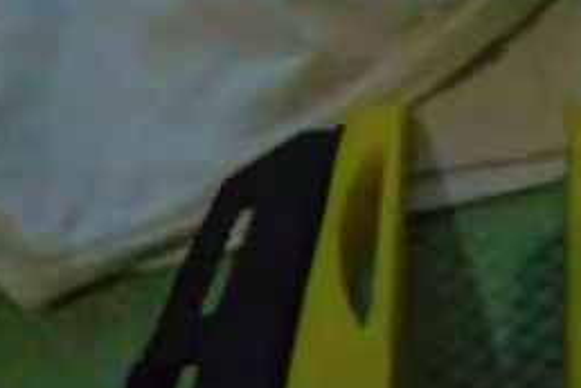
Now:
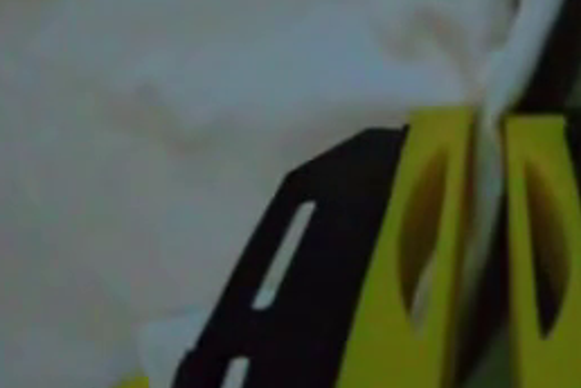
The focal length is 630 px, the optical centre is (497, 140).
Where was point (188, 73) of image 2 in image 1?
out of view
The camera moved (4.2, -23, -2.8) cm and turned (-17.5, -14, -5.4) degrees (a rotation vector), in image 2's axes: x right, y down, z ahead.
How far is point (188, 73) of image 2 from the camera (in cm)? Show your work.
In image 1: out of view, so can't triangulate
Depth by eye ≈ 24.4 cm
